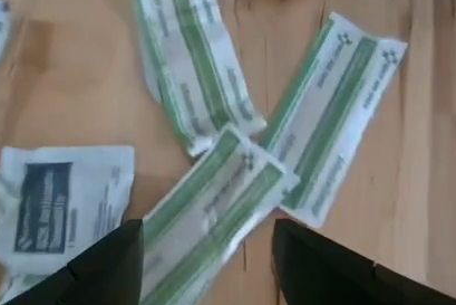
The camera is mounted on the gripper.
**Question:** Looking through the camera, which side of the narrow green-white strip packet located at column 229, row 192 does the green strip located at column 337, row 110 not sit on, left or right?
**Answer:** Left

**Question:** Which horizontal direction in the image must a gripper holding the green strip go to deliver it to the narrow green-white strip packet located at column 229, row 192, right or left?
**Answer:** Left

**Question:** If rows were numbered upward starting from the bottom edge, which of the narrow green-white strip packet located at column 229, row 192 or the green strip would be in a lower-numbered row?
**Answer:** The narrow green-white strip packet

